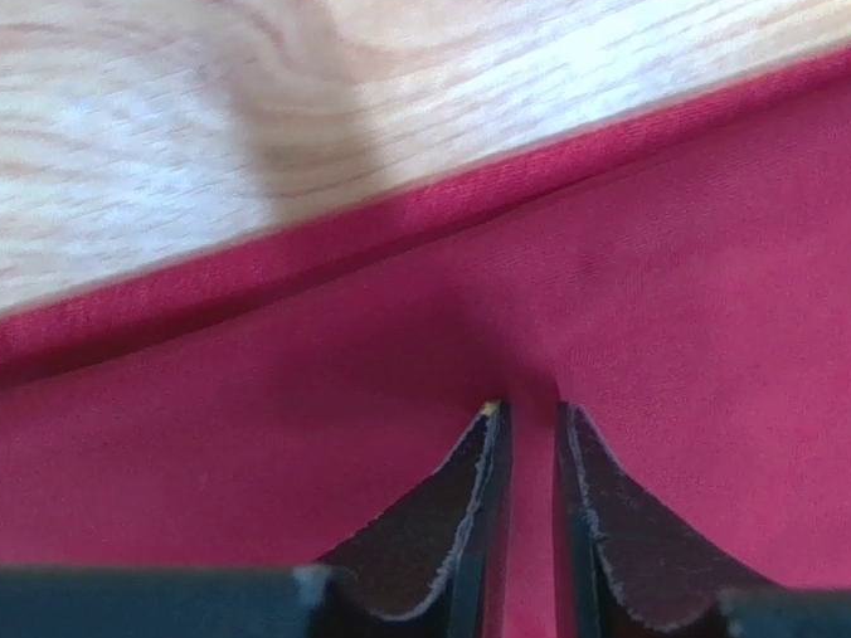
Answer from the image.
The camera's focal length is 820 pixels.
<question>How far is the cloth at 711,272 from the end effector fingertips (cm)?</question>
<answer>4.4 cm</answer>
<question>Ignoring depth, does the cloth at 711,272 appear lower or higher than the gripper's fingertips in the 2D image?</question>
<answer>higher</answer>
